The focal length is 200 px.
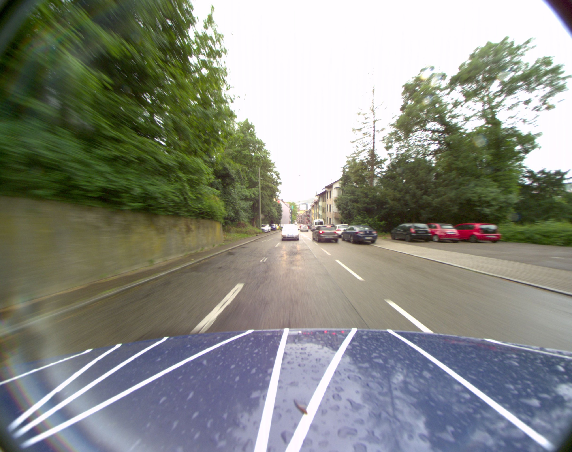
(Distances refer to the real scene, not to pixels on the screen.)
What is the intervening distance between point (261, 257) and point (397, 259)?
21.4 ft

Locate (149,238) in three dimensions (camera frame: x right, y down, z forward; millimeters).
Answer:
(-5231, 401, 7642)

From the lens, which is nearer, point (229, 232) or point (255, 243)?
point (255, 243)

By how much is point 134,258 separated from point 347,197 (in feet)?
84.3

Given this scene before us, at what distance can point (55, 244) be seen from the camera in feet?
15.3

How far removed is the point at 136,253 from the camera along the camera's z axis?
7.01 meters

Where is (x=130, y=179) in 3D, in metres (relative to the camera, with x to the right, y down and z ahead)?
(-4.81, -1.50, 6.18)

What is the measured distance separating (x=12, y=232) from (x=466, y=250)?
17.6 m

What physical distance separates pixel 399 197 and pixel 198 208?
58.7 ft

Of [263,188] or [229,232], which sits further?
[263,188]

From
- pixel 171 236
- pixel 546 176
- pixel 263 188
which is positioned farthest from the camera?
pixel 263 188

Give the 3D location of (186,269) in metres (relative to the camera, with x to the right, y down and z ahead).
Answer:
(-3.97, 1.63, 7.93)

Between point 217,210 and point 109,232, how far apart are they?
6.84 metres

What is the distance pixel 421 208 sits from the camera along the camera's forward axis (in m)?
20.0

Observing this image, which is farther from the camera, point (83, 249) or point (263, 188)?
point (263, 188)

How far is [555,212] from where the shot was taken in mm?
21697

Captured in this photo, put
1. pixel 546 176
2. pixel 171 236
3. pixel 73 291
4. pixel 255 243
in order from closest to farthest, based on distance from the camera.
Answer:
pixel 73 291
pixel 171 236
pixel 255 243
pixel 546 176

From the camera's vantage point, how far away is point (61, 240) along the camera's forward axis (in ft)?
15.8

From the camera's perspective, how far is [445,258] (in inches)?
363

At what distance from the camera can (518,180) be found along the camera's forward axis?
76.0ft

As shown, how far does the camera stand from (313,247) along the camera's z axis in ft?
45.8

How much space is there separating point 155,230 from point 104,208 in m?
2.12

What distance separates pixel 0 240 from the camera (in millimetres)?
3812
